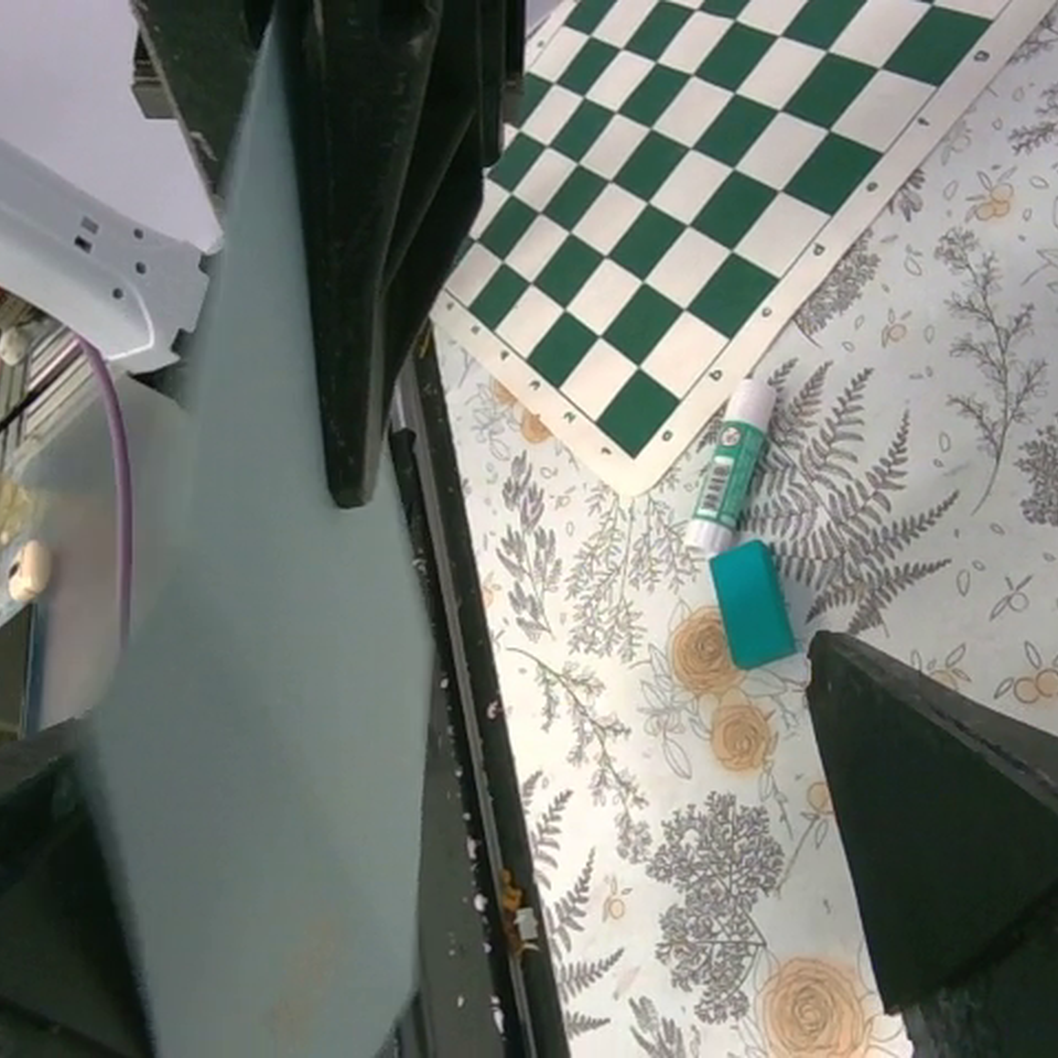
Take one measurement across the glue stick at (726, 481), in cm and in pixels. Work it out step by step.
Real size ≈ 8.2 cm
Opposite edges: (704, 555), (758, 383)
Apparent size = √((758 - 704)² + (555 - 383)²) = 180 px
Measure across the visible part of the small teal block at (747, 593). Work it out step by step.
Real size ≈ 5.1 cm
Opposite edges: (735, 548), (767, 662)
Apparent size = √((767 - 735)² + (662 - 548)²) = 118 px
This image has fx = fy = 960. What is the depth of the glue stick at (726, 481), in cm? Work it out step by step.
Distance = focal length × real size / apparent size = 960 × 8.2 / 180 = 43.7 cm
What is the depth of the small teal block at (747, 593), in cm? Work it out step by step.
Distance = focal length × real size / apparent size = 960 × 5.1 / 118 = 41.5 cm
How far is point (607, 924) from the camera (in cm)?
40.3
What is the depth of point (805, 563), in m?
0.403
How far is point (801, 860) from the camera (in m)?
0.363
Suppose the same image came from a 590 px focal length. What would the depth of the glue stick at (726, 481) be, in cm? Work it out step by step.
Distance = focal length × real size / apparent size = 590 × 8.2 / 180 = 26.9 cm
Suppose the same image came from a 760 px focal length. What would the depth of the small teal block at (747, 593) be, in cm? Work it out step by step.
Distance = focal length × real size / apparent size = 760 × 5.1 / 118 = 32.8 cm
